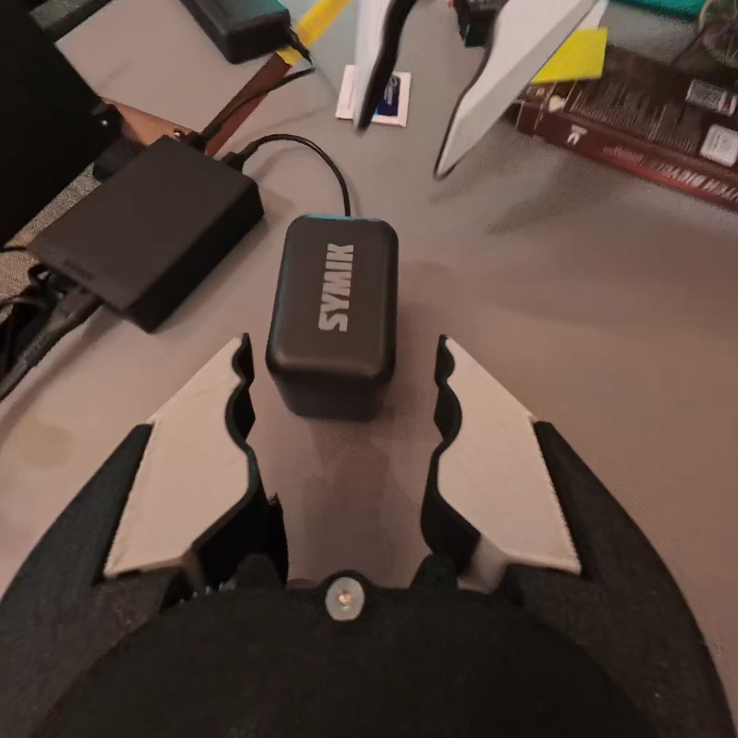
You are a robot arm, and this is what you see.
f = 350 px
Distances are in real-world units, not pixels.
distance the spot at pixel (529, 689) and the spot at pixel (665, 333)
8.8 inches
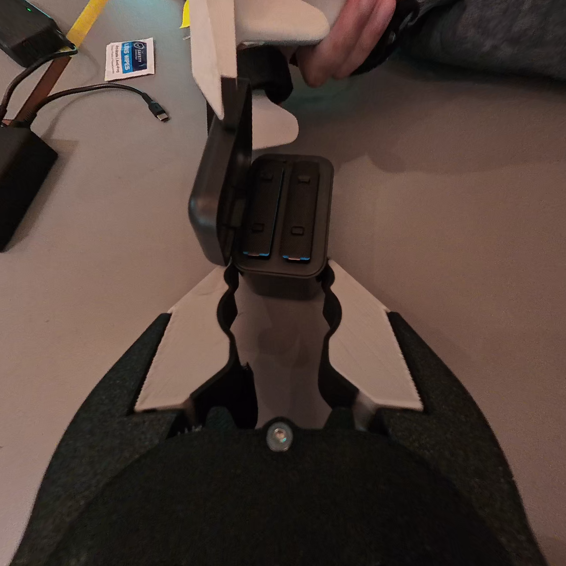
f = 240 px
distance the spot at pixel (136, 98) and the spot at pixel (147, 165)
3.5 inches
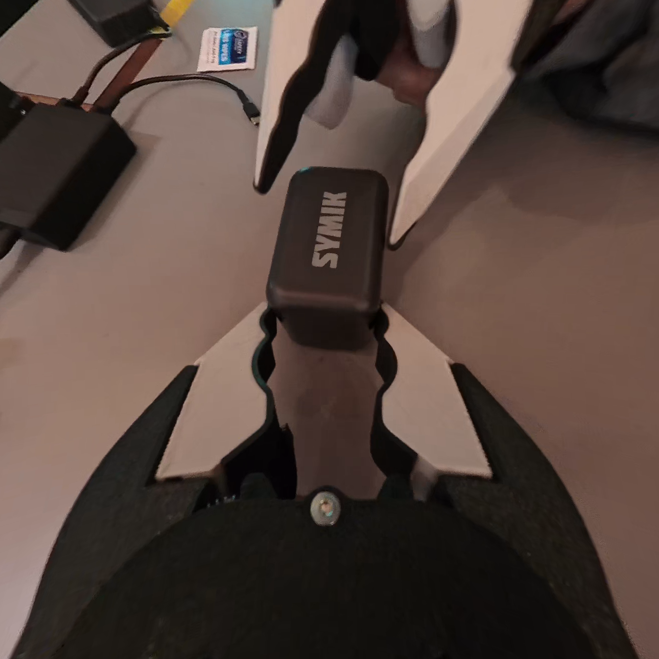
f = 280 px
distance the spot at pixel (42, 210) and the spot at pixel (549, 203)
13.0 inches
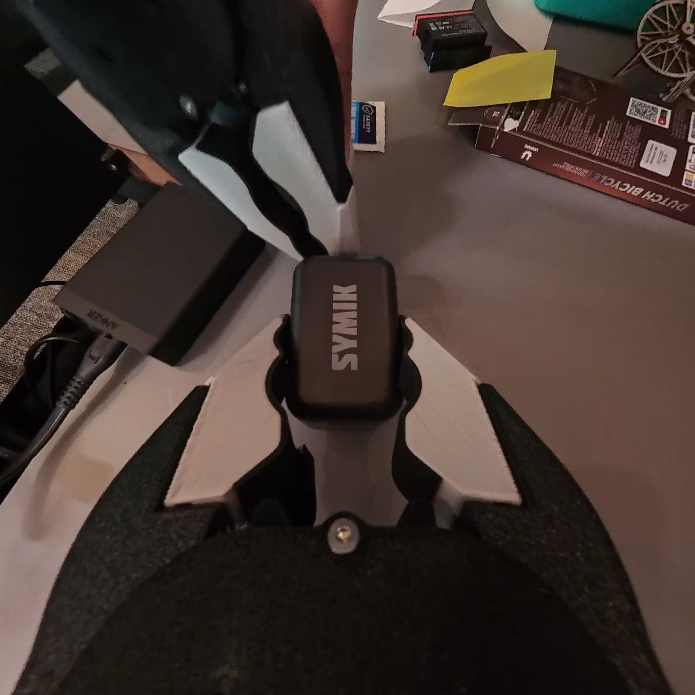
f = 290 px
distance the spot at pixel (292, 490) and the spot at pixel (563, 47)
18.3 inches
